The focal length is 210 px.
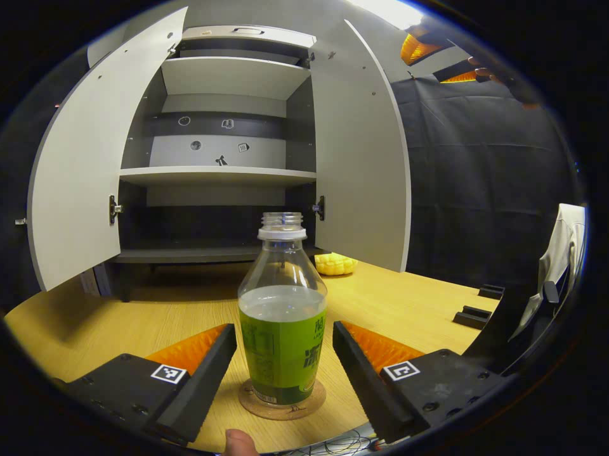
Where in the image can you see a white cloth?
(561,254)

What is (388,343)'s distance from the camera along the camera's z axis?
0.102m

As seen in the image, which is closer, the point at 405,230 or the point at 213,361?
the point at 213,361

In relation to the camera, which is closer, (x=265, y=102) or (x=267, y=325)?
(x=267, y=325)

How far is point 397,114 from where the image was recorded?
251mm

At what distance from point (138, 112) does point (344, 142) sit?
0.529 m

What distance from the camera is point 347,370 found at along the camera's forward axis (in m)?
0.097

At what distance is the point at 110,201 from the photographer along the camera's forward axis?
247mm

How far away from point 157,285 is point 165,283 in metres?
0.031

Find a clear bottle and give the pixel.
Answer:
(282, 329)

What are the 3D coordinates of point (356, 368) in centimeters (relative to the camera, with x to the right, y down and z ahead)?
(3.2, 8.8, 8.5)

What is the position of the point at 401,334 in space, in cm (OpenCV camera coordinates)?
(19.2, 22.6, 30.7)

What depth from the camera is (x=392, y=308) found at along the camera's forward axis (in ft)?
1.366

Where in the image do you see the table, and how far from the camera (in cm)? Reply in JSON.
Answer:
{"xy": [130, 316], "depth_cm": 26.6}

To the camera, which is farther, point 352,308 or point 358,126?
point 352,308

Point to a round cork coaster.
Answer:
(257, 404)

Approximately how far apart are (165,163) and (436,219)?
1.430 meters

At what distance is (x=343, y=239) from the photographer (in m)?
0.394

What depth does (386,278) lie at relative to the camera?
61.4 cm

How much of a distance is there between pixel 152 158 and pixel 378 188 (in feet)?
2.327

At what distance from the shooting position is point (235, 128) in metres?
0.643
